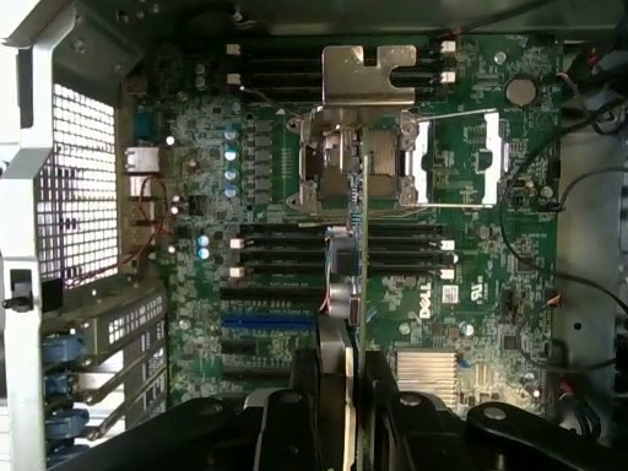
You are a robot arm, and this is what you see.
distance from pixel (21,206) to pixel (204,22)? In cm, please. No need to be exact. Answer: Approximately 18 centimeters
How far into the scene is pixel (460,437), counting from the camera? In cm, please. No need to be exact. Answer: Approximately 9 centimeters
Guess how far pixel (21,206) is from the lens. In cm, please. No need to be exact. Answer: Approximately 21 centimeters
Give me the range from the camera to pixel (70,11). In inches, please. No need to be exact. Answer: Approximately 9 inches
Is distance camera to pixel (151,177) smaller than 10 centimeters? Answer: No
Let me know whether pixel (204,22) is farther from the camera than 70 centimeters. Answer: No
